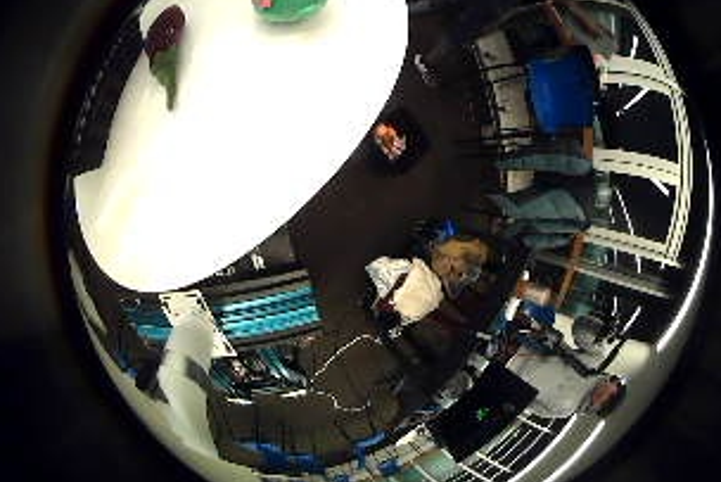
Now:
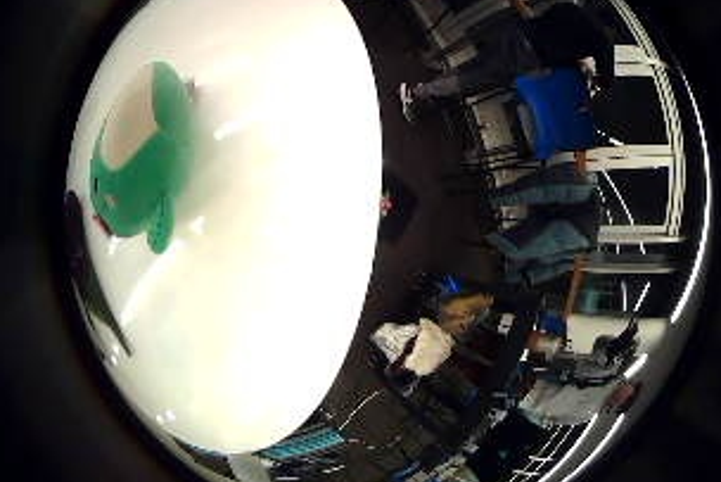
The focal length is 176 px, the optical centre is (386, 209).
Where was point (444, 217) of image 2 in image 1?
[452, 178]
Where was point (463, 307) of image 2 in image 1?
[457, 249]
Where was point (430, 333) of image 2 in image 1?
[421, 273]
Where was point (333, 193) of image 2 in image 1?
[378, 49]
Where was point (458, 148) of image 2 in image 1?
[476, 125]
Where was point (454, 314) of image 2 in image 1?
[446, 254]
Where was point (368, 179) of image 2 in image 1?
[397, 51]
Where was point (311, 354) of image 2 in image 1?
[340, 125]
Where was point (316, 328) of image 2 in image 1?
[350, 107]
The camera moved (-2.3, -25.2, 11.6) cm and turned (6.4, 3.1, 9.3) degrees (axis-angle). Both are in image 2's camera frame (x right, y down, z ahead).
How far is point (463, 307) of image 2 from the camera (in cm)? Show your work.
Match in image 1: (457, 249)
Lens distortion: too large to triangulate
Depth by eye ~ 81.0 cm
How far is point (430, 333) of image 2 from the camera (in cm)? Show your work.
Match in image 1: (421, 273)
Lens distortion: too large to triangulate
Depth by eye ~ 84.0 cm
